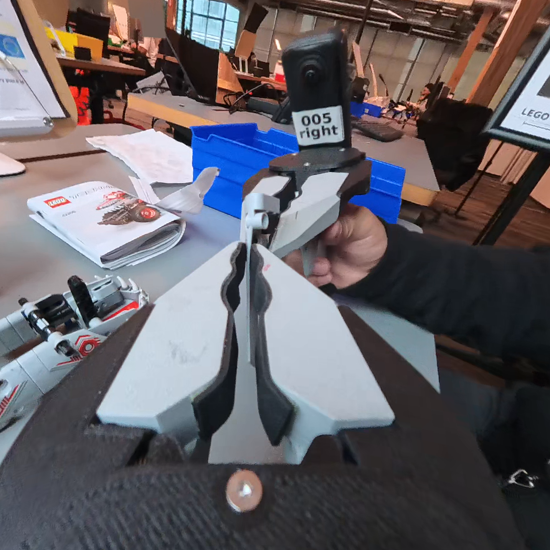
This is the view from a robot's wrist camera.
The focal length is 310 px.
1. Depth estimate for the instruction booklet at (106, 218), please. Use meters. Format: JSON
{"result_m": 0.303}
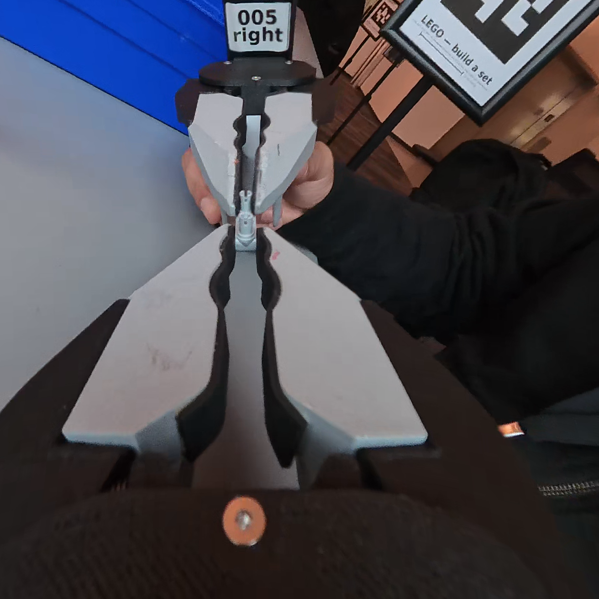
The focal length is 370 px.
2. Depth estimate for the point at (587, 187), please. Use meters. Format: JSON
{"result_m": 1.228}
